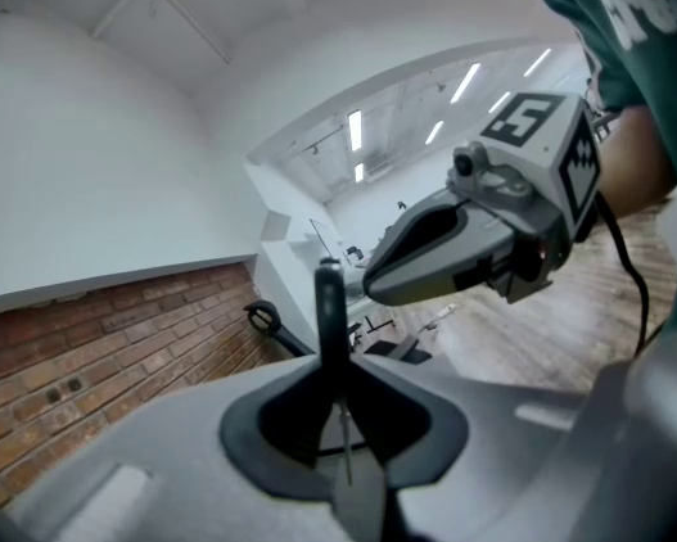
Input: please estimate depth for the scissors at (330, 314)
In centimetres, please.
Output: 9.3 cm
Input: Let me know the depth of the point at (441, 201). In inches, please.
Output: 5.7 in
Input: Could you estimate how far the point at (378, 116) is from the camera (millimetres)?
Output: 3277 mm
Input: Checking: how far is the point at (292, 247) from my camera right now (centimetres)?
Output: 206.9 cm
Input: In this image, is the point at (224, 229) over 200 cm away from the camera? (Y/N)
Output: N
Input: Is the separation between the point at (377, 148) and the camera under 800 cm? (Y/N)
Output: Y
